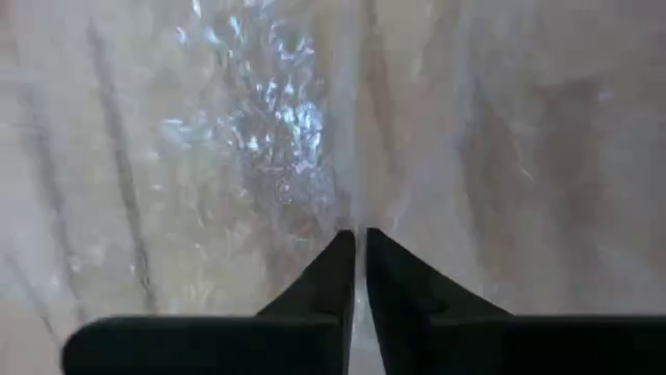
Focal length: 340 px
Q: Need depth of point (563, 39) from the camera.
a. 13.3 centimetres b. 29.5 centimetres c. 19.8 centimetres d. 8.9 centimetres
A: a
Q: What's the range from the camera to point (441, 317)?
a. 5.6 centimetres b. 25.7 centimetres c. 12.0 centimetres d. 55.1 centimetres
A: a
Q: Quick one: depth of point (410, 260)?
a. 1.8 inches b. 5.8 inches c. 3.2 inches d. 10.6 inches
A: c
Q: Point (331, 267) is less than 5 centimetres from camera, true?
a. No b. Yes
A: a
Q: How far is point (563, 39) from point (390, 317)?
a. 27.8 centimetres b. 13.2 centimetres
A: b
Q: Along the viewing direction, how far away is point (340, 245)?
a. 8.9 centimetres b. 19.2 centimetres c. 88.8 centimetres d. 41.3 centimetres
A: a
